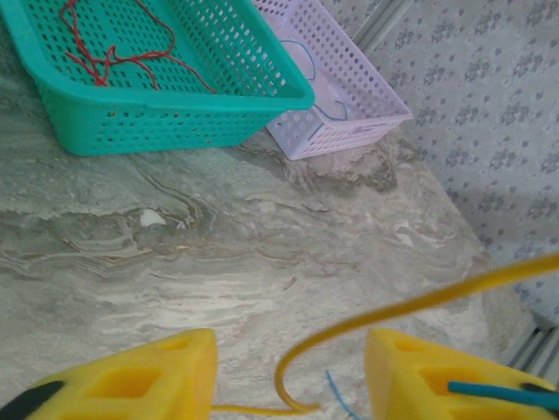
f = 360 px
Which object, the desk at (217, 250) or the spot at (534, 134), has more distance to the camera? spot at (534, 134)
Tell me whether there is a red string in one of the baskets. Yes, there is.
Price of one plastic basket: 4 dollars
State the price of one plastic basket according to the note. 4 dollars
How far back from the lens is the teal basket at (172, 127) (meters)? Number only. 0.319
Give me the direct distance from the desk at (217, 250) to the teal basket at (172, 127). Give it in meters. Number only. 0.119
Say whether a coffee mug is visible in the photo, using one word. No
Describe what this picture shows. A yellow gripper is over a marbled grey surface with a yellow cord near its jaws, and beyond it are a green plastic basket holding red string and a pale purple basket holding a light blue cord.
